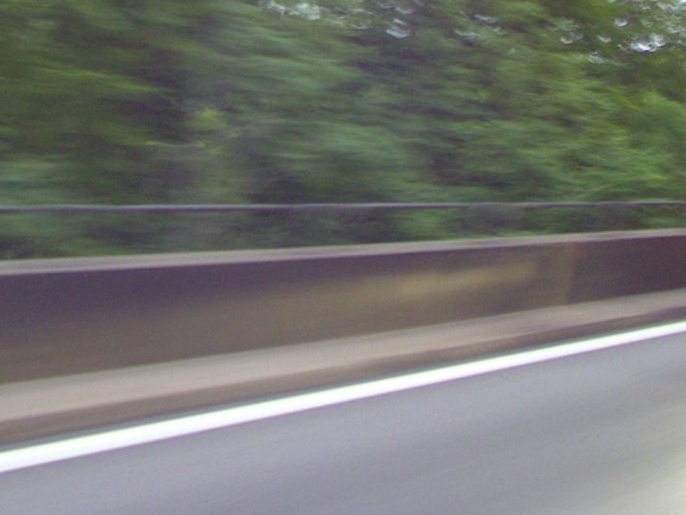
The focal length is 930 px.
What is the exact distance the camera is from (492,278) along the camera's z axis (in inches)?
379

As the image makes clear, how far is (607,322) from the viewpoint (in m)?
9.94

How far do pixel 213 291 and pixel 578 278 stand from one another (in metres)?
5.23

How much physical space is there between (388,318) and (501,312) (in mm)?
1751

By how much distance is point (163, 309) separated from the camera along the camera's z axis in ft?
21.9

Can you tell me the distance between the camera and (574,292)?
10762 mm

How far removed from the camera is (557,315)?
9.77 metres

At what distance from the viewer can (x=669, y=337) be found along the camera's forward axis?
31.5 ft

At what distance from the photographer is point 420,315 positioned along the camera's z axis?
885 centimetres

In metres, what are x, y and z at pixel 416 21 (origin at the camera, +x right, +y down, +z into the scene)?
(2.16, -6.77, 27.58)

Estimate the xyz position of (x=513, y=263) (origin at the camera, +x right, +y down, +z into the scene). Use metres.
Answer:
(1.73, 0.04, 9.85)

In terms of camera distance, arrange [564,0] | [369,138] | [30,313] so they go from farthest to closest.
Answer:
[564,0], [369,138], [30,313]

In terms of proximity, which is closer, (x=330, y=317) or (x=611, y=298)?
(x=330, y=317)

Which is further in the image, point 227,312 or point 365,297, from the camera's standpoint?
point 365,297

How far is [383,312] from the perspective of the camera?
8.45 m

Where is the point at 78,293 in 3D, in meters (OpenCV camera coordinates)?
(-1.79, 0.23, 6.18)

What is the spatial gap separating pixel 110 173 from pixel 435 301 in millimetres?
15403

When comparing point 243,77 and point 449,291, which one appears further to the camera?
point 243,77

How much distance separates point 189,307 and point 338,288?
1.57 metres

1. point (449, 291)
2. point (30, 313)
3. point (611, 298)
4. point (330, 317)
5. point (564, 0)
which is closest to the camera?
point (30, 313)

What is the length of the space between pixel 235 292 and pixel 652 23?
37.8 meters

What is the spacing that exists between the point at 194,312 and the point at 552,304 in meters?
4.91

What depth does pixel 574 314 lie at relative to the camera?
32.7 feet
